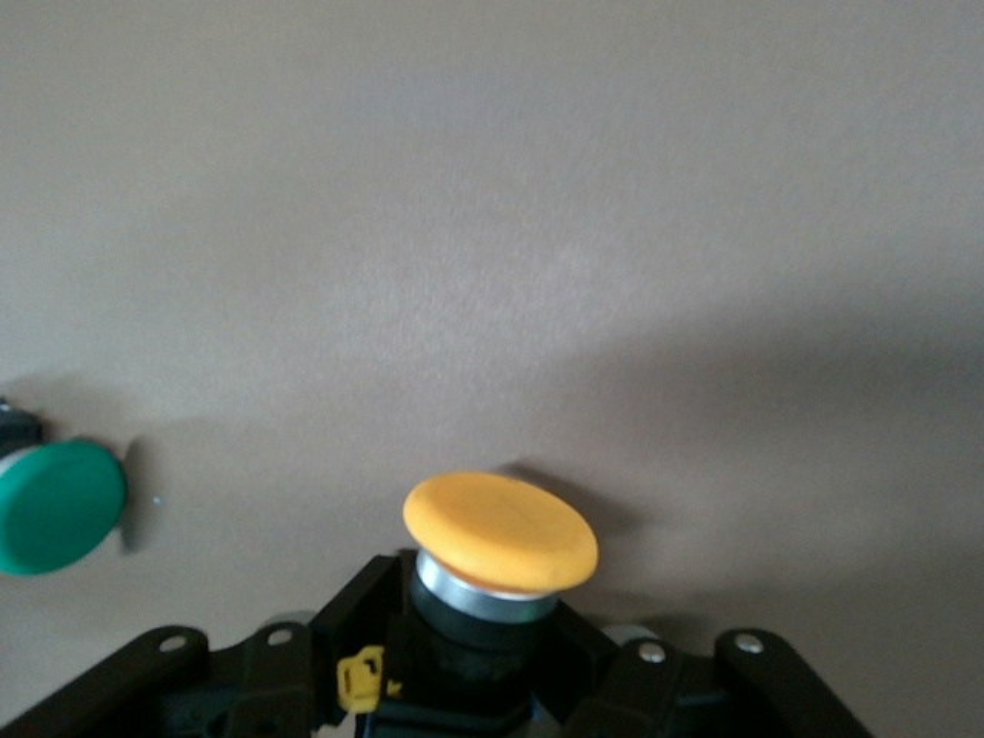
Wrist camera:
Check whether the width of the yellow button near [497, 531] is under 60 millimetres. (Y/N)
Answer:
Y
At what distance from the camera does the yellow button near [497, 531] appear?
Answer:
109 millimetres
